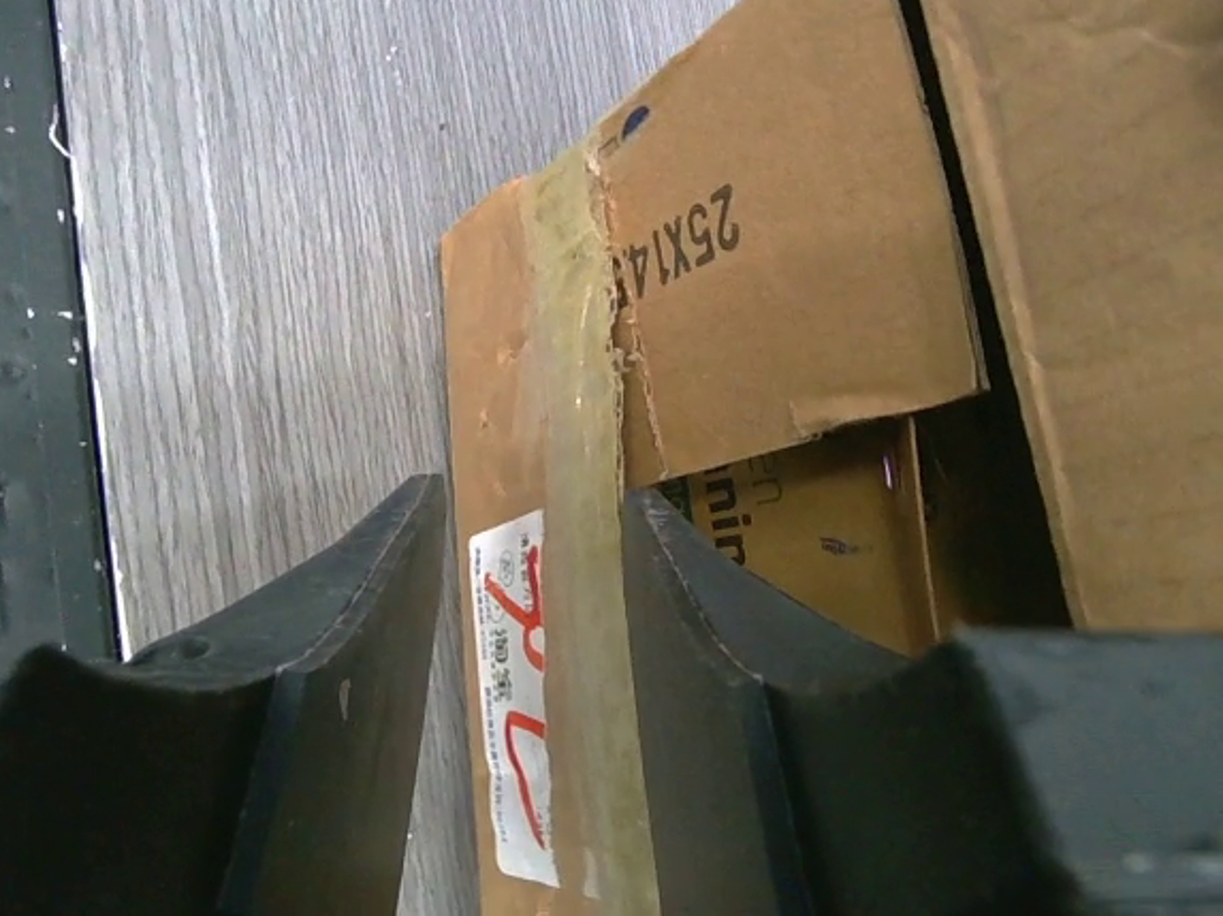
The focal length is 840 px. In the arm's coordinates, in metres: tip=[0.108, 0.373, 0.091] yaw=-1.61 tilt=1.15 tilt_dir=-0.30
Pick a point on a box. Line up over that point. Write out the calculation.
Box: pixel (1074, 7)
Where the gripper would land: (379, 525)
Offset right in the image ≈ 0.018 m
Offset up in the image ≈ 0.049 m
Image right, in the arm's axes = (cos(yaw), sin(yaw)) = (cos(-1.61), sin(-1.61)) = (-0.039, -0.999)
Image up, in the arm's axes = (-sin(yaw), cos(yaw)) = (0.999, -0.039)
Move = offset right * image right + offset up * image up = 0.018 * (-0.039, -0.999) + 0.049 * (0.999, -0.039) = (0.048, -0.020) m
New position = tip + move = (0.108, 0.373) + (0.048, -0.020) = (0.156, 0.353) m
Length of the move = sqrt(0.048^2 + (-0.020)^2) = 0.052 m
Already lined up (within 0.02 m)? 0.052 >= 0.02, so no
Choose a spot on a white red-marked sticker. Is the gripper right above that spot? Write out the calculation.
White red-marked sticker: pixel (509, 551)
Where the gripper would land: (379, 525)
Offset right in the image ≈ 0.013 m
Offset up in the image ≈ -0.007 m
Image right, in the arm's axes = (cos(yaw), sin(yaw)) = (cos(-1.61), sin(-1.61)) = (-0.039, -0.999)
Image up, in the arm's axes = (-sin(yaw), cos(yaw)) = (0.999, -0.039)
Move = offset right * image right + offset up * image up = 0.013 * (-0.039, -0.999) + (-0.007) * (0.999, -0.039) = (-0.007, -0.013) m
New position = tip + move = (0.108, 0.373) + (-0.007, -0.013) = (0.101, 0.360) m
Length of the move = sqrt((-0.007)^2 + (-0.013)^2) = 0.015 m
Lined up (within 0.02 m)? 0.015 < 0.02, so yes
